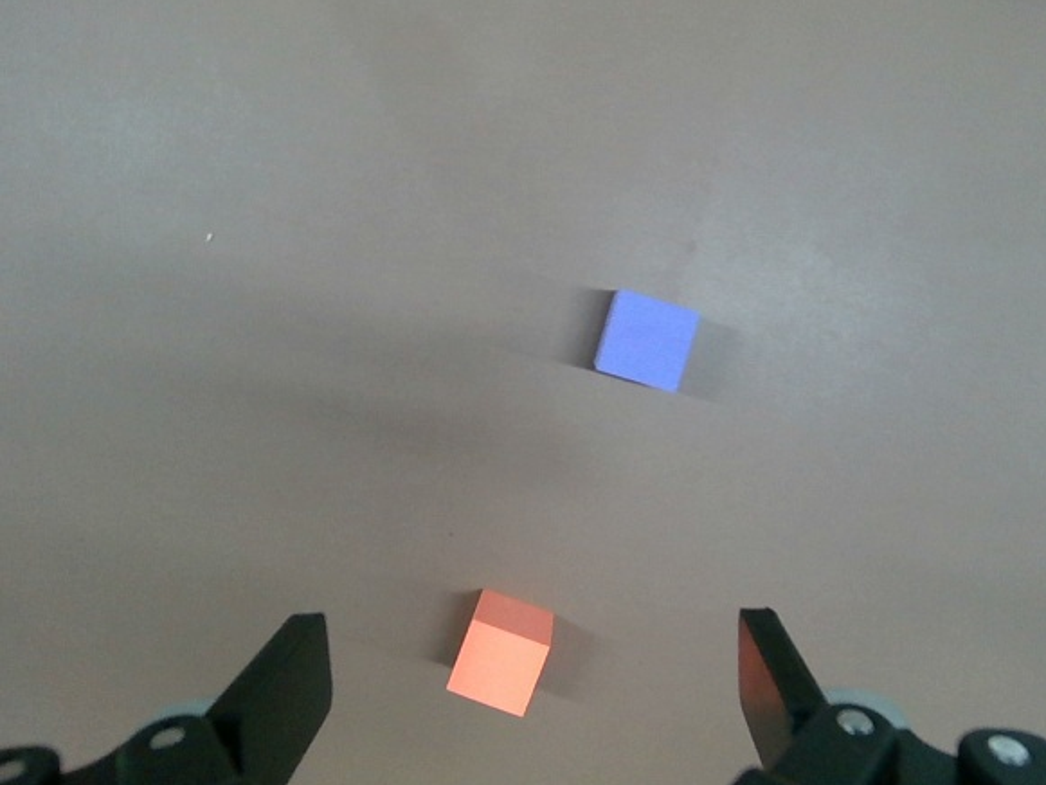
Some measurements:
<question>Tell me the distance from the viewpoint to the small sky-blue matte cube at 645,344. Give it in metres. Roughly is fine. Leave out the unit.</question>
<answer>0.50</answer>
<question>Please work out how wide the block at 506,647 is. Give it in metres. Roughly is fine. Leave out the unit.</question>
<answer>0.06</answer>
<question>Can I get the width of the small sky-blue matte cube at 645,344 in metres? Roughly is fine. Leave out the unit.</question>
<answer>0.06</answer>
